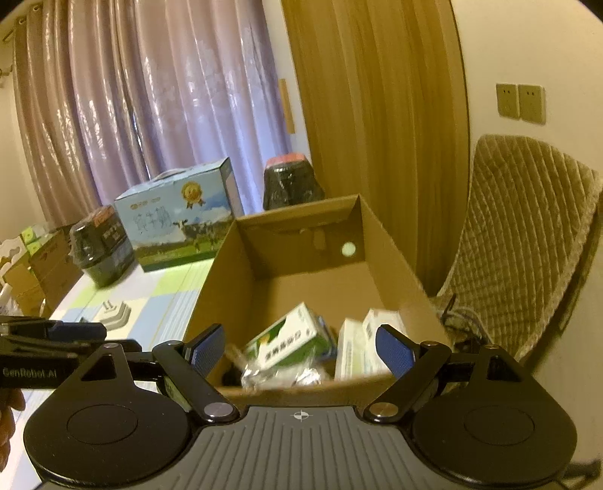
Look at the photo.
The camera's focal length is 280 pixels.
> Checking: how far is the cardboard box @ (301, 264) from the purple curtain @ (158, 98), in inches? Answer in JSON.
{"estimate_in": 54.1}
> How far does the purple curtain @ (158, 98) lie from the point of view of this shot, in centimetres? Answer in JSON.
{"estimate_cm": 120.6}
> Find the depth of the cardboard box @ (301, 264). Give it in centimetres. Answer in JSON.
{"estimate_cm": 49.9}
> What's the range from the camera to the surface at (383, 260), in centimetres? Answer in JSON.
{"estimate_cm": 35.4}
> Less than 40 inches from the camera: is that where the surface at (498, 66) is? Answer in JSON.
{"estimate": true}
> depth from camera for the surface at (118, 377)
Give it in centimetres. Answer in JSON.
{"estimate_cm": 6.0}
